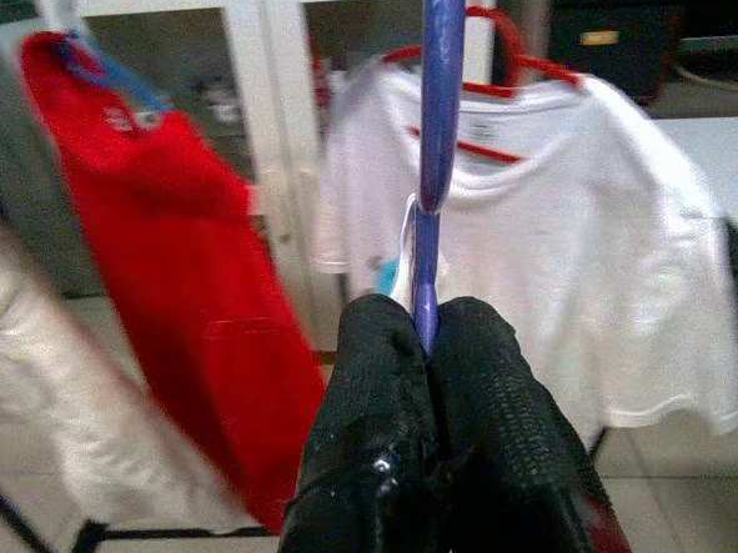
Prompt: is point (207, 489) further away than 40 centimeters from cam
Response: yep

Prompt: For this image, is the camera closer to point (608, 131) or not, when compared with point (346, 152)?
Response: yep

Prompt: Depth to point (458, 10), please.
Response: 7.1 centimeters

